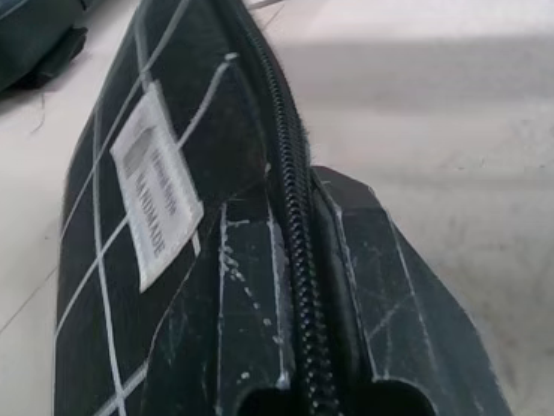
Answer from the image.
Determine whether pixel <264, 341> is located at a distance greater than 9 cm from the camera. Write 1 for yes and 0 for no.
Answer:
0
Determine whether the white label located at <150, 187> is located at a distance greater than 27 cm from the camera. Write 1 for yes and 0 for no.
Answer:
0
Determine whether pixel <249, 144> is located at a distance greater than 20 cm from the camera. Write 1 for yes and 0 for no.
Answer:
0
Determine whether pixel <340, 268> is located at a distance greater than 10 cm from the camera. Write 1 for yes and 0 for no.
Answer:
0
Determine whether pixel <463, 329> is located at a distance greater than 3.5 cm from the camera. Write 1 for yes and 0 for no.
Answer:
1
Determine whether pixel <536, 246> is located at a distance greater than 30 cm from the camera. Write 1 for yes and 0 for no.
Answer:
0
